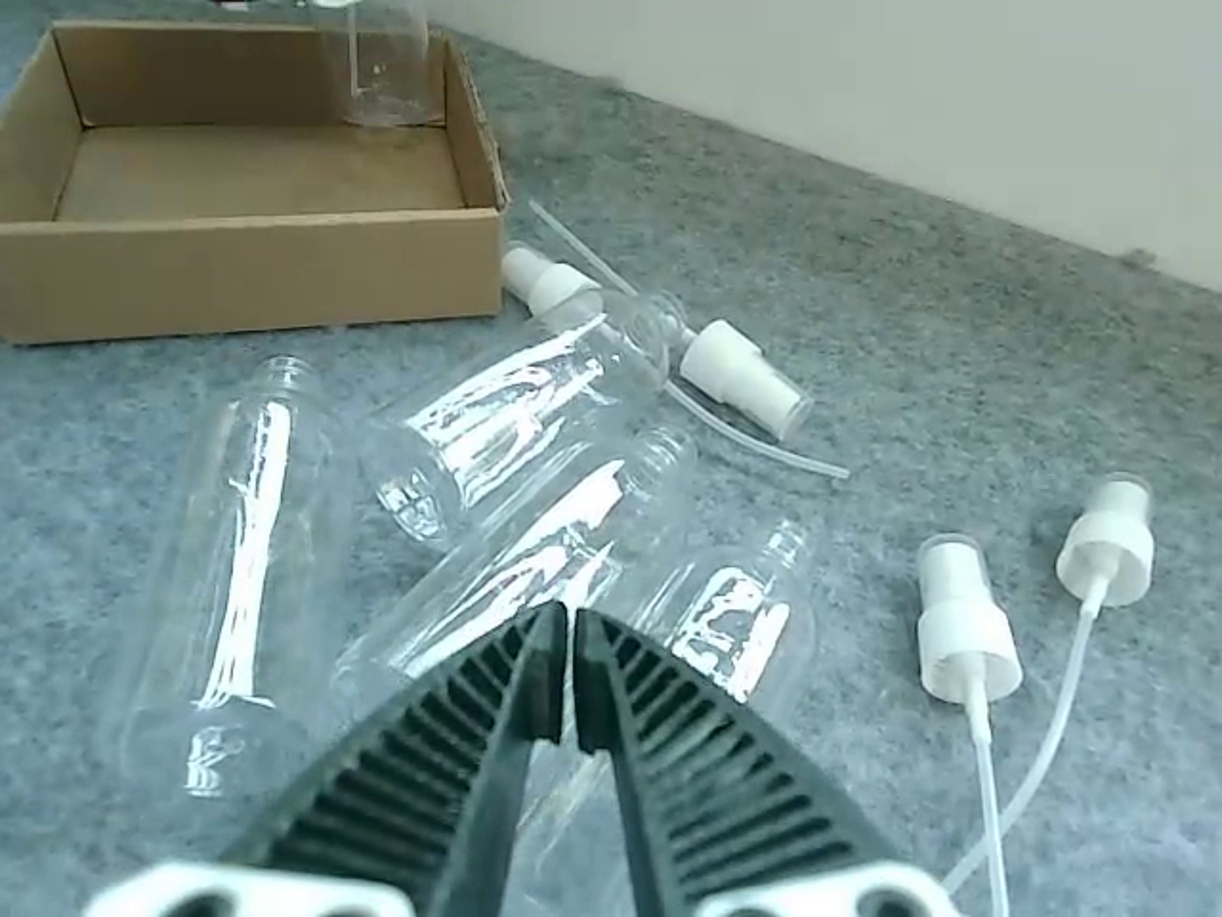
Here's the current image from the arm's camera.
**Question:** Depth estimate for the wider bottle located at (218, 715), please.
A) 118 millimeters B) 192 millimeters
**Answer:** B) 192 millimeters

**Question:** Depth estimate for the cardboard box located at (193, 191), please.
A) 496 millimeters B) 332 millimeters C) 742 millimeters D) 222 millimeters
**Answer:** B) 332 millimeters

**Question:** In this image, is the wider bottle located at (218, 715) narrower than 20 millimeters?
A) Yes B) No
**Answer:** B) No

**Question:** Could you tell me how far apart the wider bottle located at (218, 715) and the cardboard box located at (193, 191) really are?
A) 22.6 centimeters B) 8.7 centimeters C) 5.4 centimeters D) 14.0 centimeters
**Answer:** A) 22.6 centimeters

